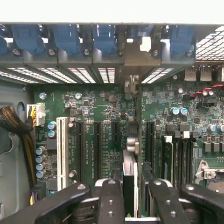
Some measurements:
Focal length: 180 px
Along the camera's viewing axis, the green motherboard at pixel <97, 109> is 21.9 cm out.
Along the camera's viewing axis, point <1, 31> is 10.0 cm out.
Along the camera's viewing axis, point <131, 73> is 14.3 cm out.
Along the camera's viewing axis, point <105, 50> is 10.3 cm out.
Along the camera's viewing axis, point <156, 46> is 10.7 cm out.
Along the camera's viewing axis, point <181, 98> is 21.7 cm out.
